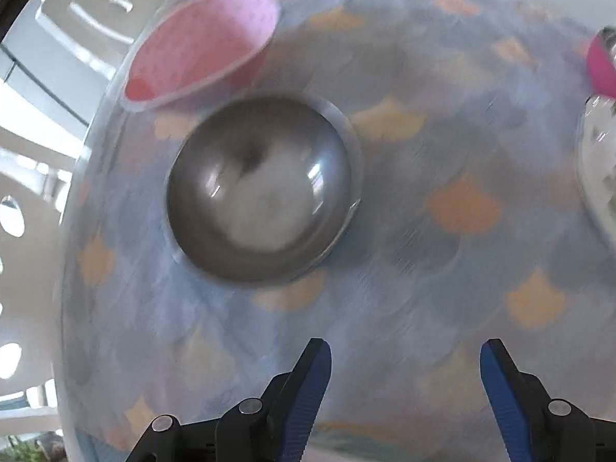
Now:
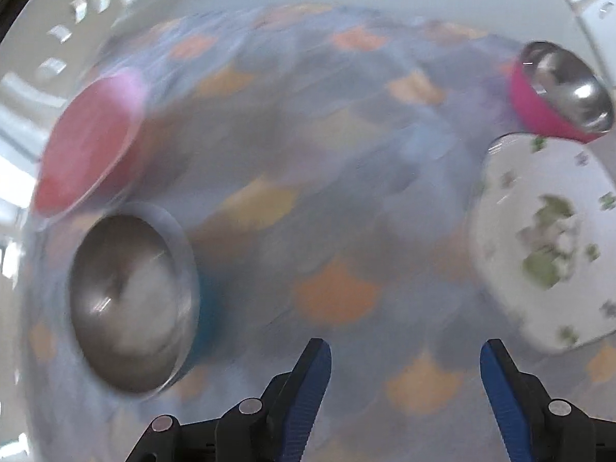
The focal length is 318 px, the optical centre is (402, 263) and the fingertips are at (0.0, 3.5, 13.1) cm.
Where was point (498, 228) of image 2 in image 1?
[591, 171]
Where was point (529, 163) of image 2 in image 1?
[609, 125]
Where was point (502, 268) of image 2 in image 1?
[597, 204]
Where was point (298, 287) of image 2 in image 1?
[430, 198]
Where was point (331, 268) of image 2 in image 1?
[460, 184]
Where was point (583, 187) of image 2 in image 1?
out of view
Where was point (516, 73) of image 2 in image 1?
[592, 51]
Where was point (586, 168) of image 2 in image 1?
out of view
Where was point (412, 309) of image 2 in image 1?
[528, 228]
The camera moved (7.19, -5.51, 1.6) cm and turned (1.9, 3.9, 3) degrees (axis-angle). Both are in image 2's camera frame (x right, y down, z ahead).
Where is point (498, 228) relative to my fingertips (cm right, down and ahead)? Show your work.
Same point in image 1: (591, 171)
Lens distortion: too large to triangulate
Estimated depth ≈ 24.2 cm
Right of the camera ≈ 7.5 cm
Down from the camera ≈ -2.8 cm
From the fingertips = (right, down, depth) - fingertips = (7.5, -2.8, 24.2) - (0.0, 3.5, 13.1) = (7.5, -6.3, 11.1) cm
Between the fingers? no
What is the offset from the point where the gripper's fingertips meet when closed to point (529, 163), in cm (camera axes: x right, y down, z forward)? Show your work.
Same point in image 1: (609, 125)
Lens distortion: too large to triangulate
Estimated depth ≈ 24.4 cm
Right of the camera ≈ 10.7 cm
Down from the camera ≈ -8.4 cm
From the fingertips = (right, down, depth) - fingertips = (10.7, -8.4, 24.4) - (0.0, 3.5, 13.1) = (10.7, -11.9, 11.3) cm
Between the fingers? no
